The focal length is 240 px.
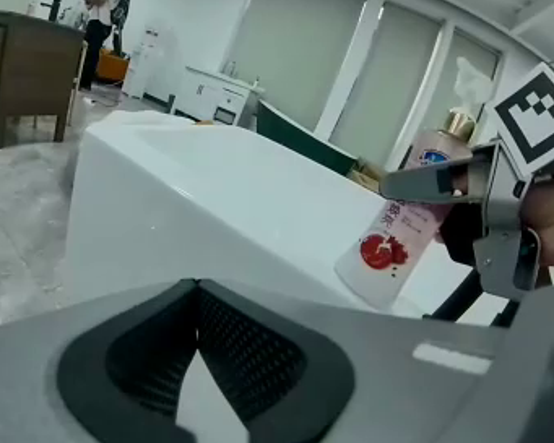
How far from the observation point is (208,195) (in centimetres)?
31.5

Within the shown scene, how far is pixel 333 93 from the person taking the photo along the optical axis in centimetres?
295.3

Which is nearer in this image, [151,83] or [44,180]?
[44,180]

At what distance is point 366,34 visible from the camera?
2619 mm

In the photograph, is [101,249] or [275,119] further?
[275,119]

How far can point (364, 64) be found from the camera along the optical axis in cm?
280.4

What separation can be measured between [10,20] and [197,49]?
3.09 metres

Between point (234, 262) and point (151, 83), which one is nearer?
point (234, 262)

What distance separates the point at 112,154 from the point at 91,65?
140.53 inches

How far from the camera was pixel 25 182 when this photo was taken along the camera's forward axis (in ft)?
2.41

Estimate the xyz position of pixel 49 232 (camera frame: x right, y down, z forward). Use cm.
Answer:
(-81.6, 9.2, 66.8)

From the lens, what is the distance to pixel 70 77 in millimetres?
922

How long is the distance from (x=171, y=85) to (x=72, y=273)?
384.8 cm

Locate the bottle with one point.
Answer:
(395, 232)

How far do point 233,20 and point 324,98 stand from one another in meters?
1.75

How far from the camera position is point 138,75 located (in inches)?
117.82

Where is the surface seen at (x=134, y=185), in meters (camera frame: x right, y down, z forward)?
(-0.198, -0.044, 0.303)

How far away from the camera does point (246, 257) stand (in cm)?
29.2
